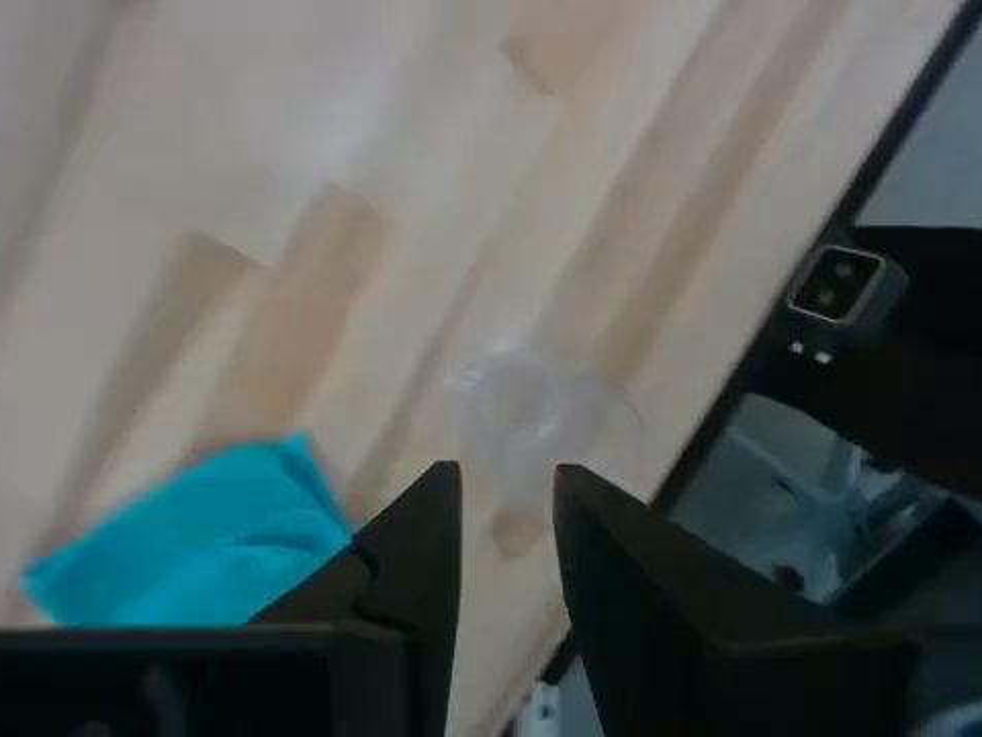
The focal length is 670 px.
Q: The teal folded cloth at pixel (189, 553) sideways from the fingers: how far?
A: Left: 0.142 metres
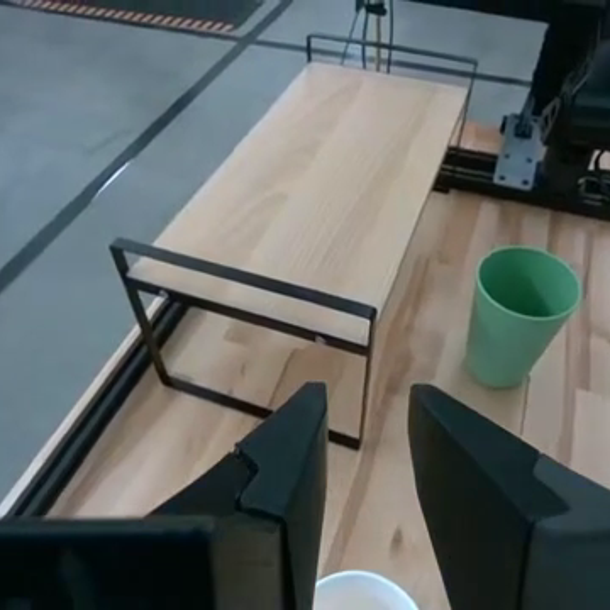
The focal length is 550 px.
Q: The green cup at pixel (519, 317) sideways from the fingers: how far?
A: Right: 0.149 metres
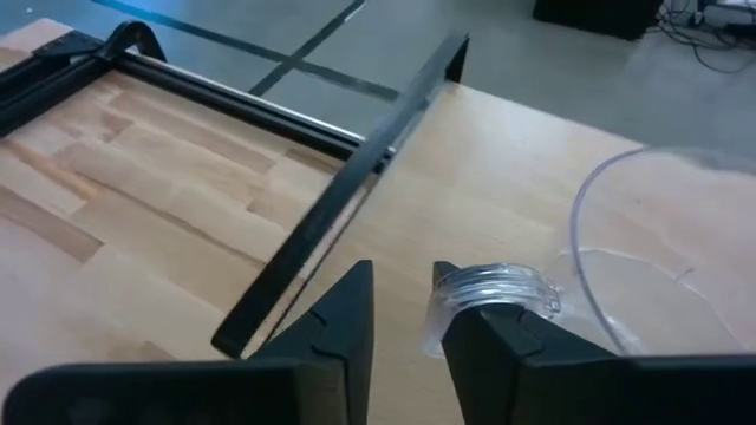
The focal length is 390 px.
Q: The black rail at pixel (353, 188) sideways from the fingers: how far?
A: Left: 0.020 metres
